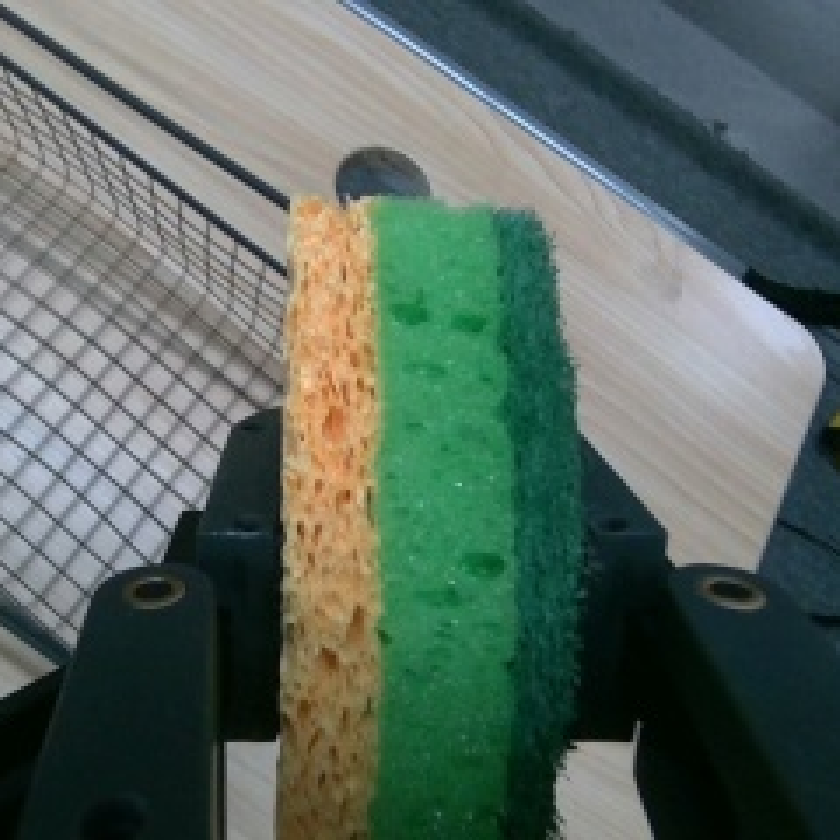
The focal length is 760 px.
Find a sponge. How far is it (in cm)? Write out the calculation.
Pixel: (432, 428)
Edge pixels: (286, 516), (580, 521)
Apparent size = √((580 - 286)² + (521 - 516)²) = 294 px
Physical size ≈ 2.7 cm
Depth = focal length · physical size / apparent size = 760 · 2.7 / 294 = 7.0 cm
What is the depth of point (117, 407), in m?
0.311
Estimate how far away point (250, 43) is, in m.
0.384
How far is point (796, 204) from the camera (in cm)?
125.2
